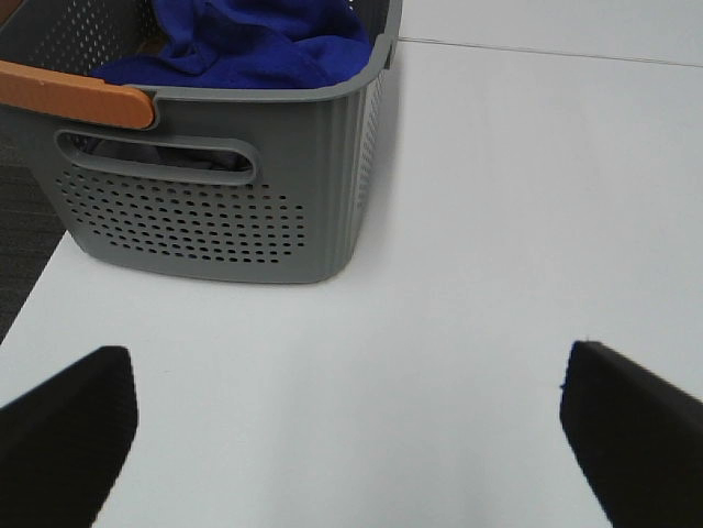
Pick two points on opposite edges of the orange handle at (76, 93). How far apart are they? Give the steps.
Real size ≈ 2.5 cm
Edge pixels: (71, 119), (80, 75)
Size in pixels = √((80 − 71)² + (119 − 75)²) = 45 px
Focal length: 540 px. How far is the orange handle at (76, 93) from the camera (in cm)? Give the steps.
Depth = focal length × real size / size in pixels = 540 × 2.5 / 45 = 30.0 cm
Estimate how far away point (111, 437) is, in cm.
10.8
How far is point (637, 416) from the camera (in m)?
0.095
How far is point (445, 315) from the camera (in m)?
0.426
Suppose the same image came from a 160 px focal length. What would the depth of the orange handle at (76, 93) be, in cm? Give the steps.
Depth = focal length × real size / size in pixels = 160 × 2.5 / 45 = 8.9 cm
